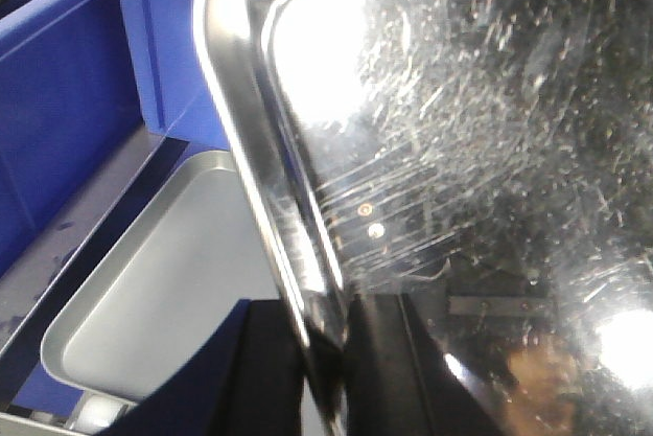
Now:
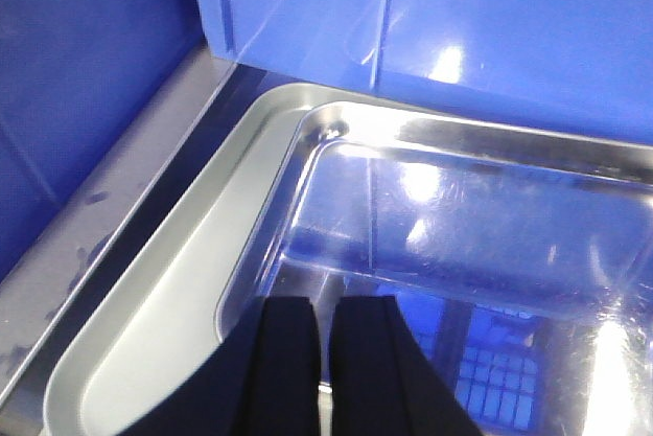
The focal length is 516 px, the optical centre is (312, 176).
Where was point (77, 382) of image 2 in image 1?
[61, 337]
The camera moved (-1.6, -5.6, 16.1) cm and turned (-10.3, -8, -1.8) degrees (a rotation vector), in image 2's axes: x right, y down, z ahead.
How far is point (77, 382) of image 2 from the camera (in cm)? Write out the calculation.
Same point in image 1: (61, 337)
Lens distortion: small
With the camera's turn undone = (61, 337) rotated by (10.3, 8, 1.8) degrees = (149, 228)
Disparity in y = 228 − 382 = -154 px
Pixels from centre = 228 − 176 = 52 px
Depth = (focal length × move down − pixels from centre × move ahead) ÷ disparity = (516 × (-5.6) − 52 × 16.1) ÷ (-154) = (-2889.6 − 837.2) ÷ (-154) = -3726.8 ÷ (-154) = 24.2 cm
